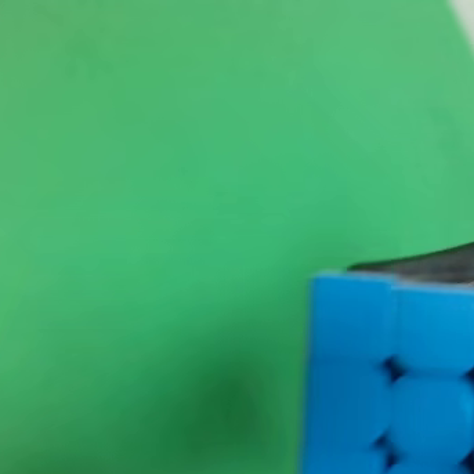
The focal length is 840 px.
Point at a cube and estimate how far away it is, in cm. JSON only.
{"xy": [433, 408], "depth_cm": 18.3}
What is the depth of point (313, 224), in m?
0.542
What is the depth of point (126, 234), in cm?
45.2
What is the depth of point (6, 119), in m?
0.426
